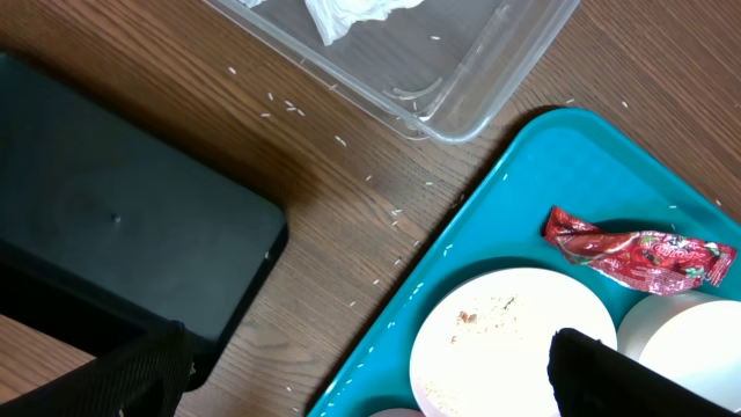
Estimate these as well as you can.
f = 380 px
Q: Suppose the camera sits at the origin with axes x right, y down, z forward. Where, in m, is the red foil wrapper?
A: [0.233, 0.043, 0.300]
